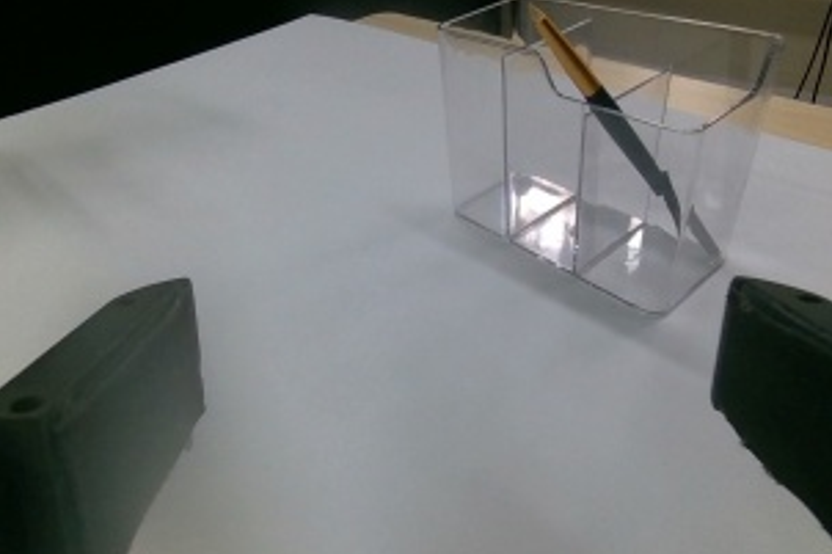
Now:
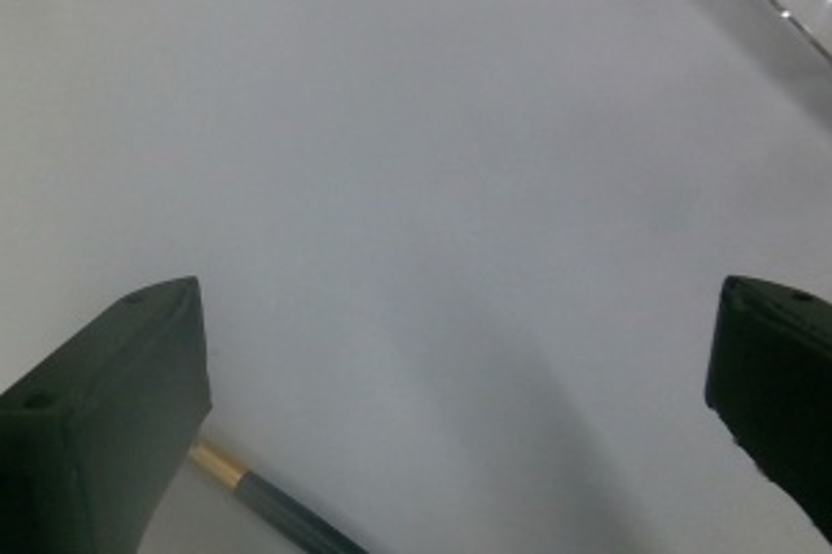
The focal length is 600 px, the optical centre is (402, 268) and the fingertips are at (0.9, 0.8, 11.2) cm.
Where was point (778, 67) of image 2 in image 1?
[542, 285]
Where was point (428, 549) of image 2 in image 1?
out of view
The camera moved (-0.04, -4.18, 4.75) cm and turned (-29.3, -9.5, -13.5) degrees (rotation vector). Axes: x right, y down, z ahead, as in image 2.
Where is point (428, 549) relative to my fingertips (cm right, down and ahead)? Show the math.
Match in image 1: out of view, so can't triangulate
Depth ≈ 14.8 cm
Right of the camera = (x − centre x) × depth ÷ focal length = (428 − 402) × 14.8 ÷ 600 = 0.6 cm
Down from the camera = (y − centre y) × depth ÷ focal length = (549 − 268) × 14.8 ÷ 600 = 6.9 cm
From the fingertips = (right, down, depth) − fingertips = (0.6, 6.9, 14.8) − (0.9, 0.8, 11.2) = (-0.3, 6.1, 3.6) cm
Is that point where the fingertips would close? no
